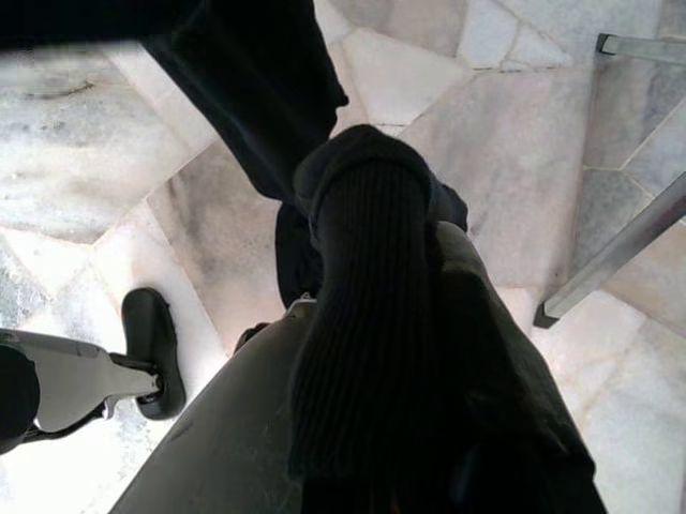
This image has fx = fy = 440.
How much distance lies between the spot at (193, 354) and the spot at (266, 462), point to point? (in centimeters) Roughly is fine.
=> 58 centimeters.
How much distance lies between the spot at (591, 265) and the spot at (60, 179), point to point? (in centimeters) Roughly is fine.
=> 74 centimeters.
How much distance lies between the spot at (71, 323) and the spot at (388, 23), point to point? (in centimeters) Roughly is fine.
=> 64 centimeters.
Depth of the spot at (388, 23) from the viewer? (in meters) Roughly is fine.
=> 0.63 meters.
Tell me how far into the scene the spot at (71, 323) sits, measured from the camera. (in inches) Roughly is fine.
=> 25 inches.
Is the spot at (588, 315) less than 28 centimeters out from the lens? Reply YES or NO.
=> NO.
